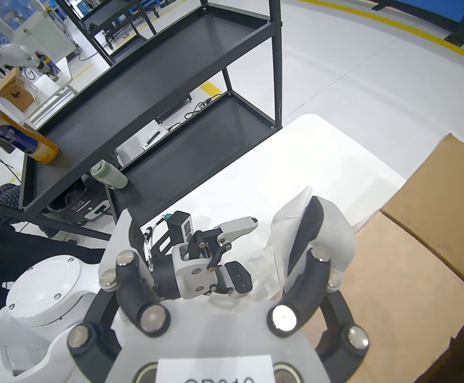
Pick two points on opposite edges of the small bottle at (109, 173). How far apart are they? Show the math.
Actual size ≈ 8.1 cm
Endpoints: (103, 183), (115, 167)
Apparent size = √((115 − 103)² + (183 − 167)²) = 20 px
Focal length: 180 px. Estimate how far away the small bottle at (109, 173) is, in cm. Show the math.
Depth = focal length × actual size / apparent size = 180 × 8.1 / 20 = 72.9 cm
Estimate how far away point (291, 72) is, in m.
1.344
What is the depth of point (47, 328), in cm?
15.5
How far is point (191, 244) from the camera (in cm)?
22.0
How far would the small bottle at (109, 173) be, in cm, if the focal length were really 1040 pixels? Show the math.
Depth = focal length × actual size / apparent size = 1040 × 8.1 / 20 = 421.2 cm
